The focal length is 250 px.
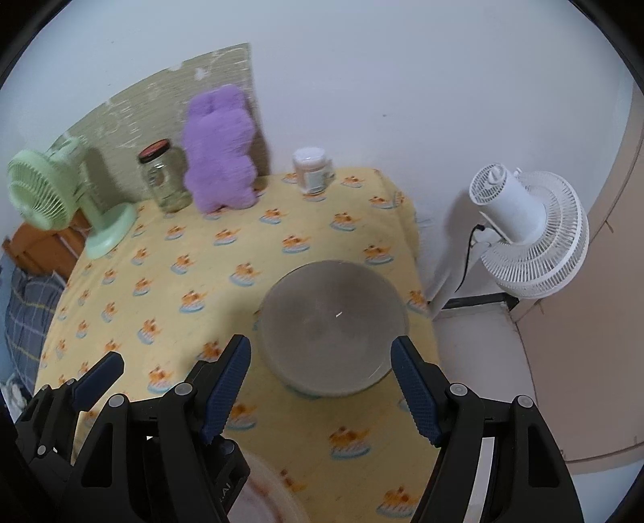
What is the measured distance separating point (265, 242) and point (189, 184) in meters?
0.187

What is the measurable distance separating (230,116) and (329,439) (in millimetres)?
450

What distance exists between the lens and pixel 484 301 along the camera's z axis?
39.91 inches

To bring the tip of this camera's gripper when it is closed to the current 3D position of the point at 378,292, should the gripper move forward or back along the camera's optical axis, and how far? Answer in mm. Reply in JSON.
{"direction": "forward", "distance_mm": 94}

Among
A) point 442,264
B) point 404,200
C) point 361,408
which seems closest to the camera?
point 361,408

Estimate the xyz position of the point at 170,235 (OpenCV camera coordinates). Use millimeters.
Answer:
(-271, -72, 386)

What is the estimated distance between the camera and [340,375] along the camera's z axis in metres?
0.185

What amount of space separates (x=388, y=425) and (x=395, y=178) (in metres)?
0.469

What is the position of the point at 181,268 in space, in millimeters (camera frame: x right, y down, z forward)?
(-212, -11, 338)

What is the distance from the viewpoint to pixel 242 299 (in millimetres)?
301

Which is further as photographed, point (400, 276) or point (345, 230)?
point (345, 230)

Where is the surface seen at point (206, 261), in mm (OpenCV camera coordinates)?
(-170, -22, 343)

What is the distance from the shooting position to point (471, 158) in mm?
437

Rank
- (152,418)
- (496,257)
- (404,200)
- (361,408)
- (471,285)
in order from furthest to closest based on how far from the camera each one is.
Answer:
(471,285) > (404,200) > (496,257) > (361,408) > (152,418)

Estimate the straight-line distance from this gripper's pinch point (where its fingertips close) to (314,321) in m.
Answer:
0.105

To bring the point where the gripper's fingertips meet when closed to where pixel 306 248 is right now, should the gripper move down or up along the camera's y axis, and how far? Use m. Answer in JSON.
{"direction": "up", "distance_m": 0.075}

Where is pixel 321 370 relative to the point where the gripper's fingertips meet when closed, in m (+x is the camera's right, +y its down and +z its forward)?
(0.000, 0.040, 0.062)

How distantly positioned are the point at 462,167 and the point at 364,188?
263mm

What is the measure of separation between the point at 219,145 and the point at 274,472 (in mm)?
432

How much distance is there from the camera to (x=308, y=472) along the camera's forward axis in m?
0.183

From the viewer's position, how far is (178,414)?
6.0 centimetres

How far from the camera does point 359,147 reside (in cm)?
43.6

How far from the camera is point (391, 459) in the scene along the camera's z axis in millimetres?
184

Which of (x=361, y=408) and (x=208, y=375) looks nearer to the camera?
(x=208, y=375)

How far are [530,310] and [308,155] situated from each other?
1151 mm

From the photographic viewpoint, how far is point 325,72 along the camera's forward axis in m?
0.312

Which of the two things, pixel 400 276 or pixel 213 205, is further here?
pixel 213 205
